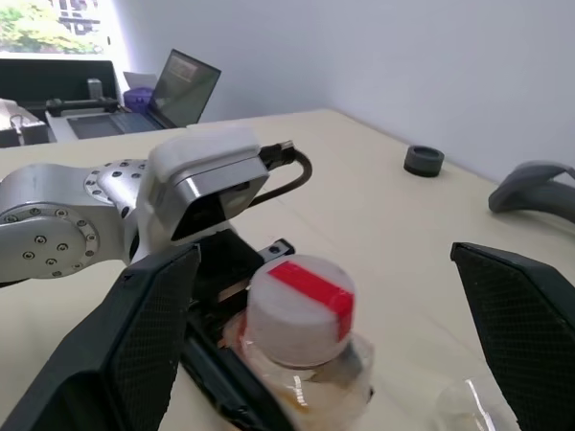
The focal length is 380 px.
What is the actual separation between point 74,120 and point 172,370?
1.021 meters

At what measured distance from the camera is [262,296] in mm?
128

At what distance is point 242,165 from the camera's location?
0.510 ft

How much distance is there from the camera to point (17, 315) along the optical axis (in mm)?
301

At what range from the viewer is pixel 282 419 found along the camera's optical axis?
0.415 feet

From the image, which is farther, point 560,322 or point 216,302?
point 216,302

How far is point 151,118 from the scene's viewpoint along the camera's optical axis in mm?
966

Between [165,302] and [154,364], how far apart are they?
0.48 inches

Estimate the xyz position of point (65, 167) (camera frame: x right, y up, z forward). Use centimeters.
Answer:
(-13.6, 3.0, 23.3)

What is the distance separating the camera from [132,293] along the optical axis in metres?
0.070

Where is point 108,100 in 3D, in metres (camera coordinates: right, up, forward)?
(-0.469, 0.303, 0.998)

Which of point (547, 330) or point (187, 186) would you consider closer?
point (547, 330)

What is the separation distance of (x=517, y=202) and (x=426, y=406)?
1.085 feet

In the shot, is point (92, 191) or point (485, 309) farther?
point (92, 191)

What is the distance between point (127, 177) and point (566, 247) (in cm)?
51.2

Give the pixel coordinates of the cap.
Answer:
[299, 308]

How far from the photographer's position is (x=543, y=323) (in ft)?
0.220

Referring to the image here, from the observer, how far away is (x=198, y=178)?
0.140m
